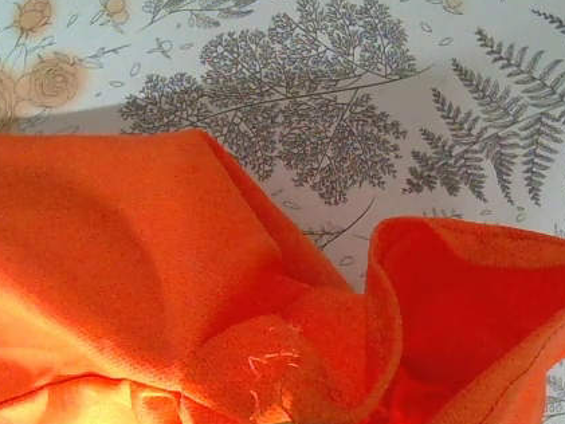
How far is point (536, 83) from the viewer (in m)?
0.259

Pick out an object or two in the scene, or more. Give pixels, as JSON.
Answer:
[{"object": "t-shirt", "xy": [65, 265]}]

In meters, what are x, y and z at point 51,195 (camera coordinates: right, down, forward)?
(-0.104, -0.007, 0.240)

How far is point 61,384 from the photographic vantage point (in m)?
0.230

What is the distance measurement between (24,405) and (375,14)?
0.252 m

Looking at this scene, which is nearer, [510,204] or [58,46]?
[510,204]

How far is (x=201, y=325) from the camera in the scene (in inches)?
7.91

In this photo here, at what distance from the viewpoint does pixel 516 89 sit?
25.9 centimetres

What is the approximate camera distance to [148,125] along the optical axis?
27.5 cm

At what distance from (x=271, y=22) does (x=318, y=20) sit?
2.4cm

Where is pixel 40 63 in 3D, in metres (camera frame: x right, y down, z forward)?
(-0.128, -0.078, 0.286)

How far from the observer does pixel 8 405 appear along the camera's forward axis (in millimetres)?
234

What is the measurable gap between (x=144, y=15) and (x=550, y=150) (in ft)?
0.716

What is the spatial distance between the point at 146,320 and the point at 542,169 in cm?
19.7

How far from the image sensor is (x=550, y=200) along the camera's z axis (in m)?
0.251

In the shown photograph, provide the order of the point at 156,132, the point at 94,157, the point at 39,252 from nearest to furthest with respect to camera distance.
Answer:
the point at 39,252 → the point at 94,157 → the point at 156,132

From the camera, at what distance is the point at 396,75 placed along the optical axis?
266 mm

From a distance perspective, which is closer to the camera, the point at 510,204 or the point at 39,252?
the point at 39,252
